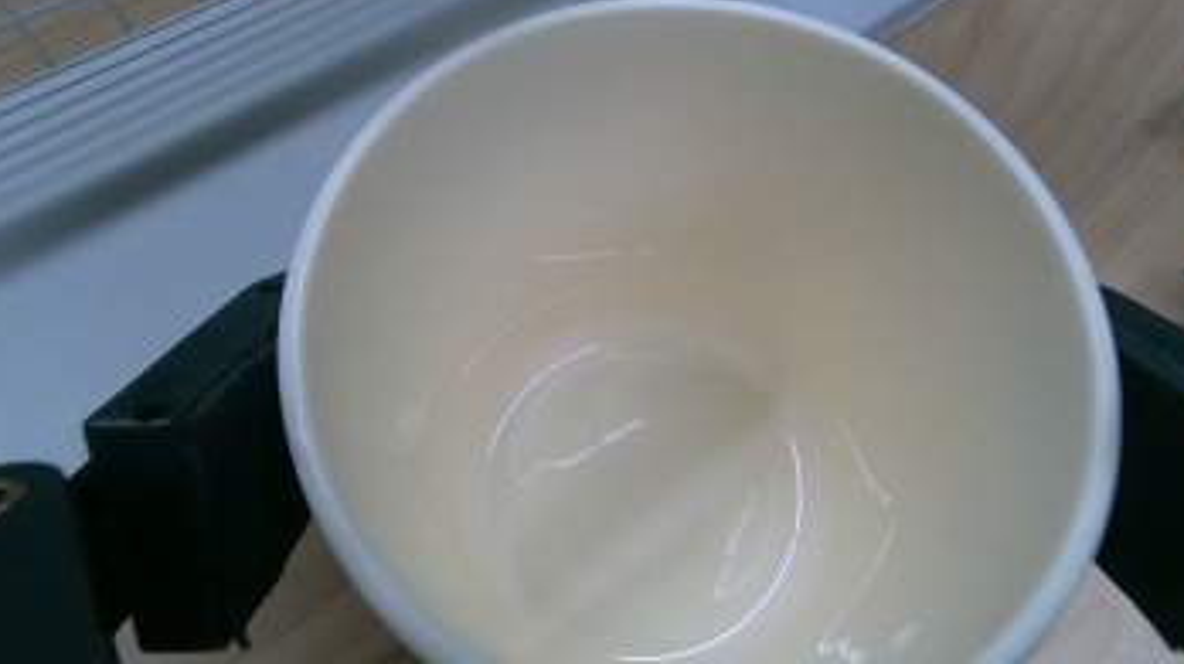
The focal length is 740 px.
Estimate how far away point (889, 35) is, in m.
0.264
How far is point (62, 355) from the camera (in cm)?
18.2
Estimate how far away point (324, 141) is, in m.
0.219
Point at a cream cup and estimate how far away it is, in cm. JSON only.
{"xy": [699, 342], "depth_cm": 13.7}
